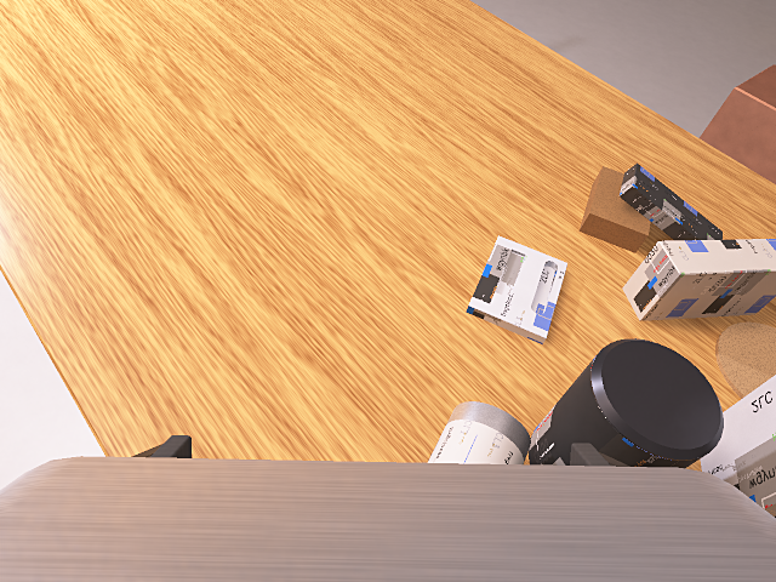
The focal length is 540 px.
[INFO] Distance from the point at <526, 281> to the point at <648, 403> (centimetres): 19.5
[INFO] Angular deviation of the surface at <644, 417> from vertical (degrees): 90
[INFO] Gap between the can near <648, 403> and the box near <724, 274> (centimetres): 12.3
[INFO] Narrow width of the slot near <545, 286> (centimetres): 1.2
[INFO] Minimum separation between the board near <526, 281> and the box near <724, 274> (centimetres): 5.5
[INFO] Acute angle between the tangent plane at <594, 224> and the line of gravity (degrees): 0
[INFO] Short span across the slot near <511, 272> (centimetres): 1.4
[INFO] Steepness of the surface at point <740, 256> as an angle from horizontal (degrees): 0
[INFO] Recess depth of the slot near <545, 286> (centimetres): 0.7
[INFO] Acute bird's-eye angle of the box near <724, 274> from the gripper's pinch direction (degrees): 10
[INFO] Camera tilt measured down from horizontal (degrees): 50
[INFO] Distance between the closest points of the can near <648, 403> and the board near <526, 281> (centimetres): 6.4
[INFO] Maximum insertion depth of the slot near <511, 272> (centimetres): 0.3
